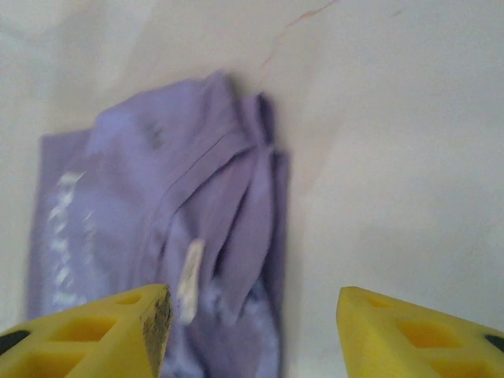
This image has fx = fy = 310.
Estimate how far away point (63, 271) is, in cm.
33.3
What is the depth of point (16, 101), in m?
0.466
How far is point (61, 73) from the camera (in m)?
0.394
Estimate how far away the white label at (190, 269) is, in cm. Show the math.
Actual size ≈ 6.1 cm
Edges: (184, 323), (194, 239)
Size in pixels = sqrt((194 - 184)^2 + (323 - 239)^2) = 85 px
Depth = focal length * actual size / size in pixels = 310 * 6.1 / 85 = 22.2 cm
